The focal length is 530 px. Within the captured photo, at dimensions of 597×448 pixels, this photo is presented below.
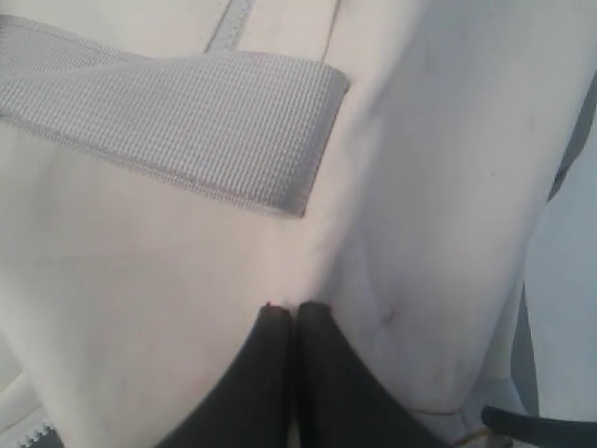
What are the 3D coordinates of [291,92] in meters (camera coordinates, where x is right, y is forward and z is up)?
(-0.002, 0.118, 0.029)

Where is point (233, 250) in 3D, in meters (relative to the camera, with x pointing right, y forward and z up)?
(-0.016, 0.130, -0.006)

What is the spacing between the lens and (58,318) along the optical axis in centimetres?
12.4

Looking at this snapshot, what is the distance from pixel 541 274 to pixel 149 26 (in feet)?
1.088

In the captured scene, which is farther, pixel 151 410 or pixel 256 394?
pixel 151 410

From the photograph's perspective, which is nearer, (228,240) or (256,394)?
(256,394)

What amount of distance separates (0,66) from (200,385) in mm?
114

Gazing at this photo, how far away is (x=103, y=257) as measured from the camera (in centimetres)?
12.9

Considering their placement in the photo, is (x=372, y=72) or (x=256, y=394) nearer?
(x=256, y=394)

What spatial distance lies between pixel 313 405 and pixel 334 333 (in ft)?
0.061

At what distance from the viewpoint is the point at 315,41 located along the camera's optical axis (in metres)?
0.129

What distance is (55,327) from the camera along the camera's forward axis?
12.4cm

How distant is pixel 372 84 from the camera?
0.419ft

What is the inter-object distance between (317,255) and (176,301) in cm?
3.6

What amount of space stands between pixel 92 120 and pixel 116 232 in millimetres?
29

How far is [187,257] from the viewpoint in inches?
5.11

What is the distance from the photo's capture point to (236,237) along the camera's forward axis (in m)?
0.130

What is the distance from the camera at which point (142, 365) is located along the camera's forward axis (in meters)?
0.125

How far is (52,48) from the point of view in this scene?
15.8 centimetres

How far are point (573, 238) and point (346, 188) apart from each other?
1.106 feet

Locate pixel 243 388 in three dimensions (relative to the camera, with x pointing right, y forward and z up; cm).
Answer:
(-0.8, 8.2, -2.5)
